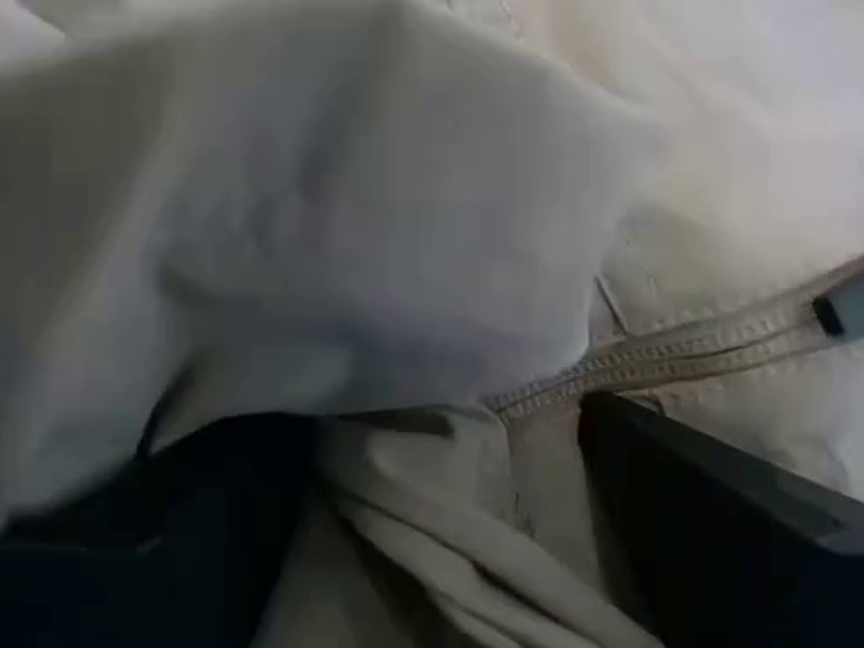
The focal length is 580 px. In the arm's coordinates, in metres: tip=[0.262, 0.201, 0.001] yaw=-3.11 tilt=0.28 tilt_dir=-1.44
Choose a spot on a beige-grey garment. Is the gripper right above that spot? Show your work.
Beige-grey garment: pixel (414, 449)
Going straight down, the gripper lands at: (452, 425)
Offset right in the picture ≈ -0.008 m
Offset up in the picture ≈ 0.001 m
Picture right, in the arm's axes = (cos(yaw), sin(yaw)) = (cos(-3.11), sin(-3.11)) = (-1.000, -0.032)
Picture up, in the arm's axes = (-sin(yaw), cos(yaw)) = (0.032, -1.000)
Move = offset right × picture right + offset up × picture up = -0.008 × (-1.000, -0.032) + 0.001 × (0.032, -1.000) = (0.008, -0.001) m
Target = tip + move = (0.262, 0.201) + (0.008, -0.001) = (0.270, 0.200) m
Distance to move = √(0.008² + (-0.001)²) = 0.008 m
Lined up (within 0.02 m)? 0.008 < 0.02, so yes
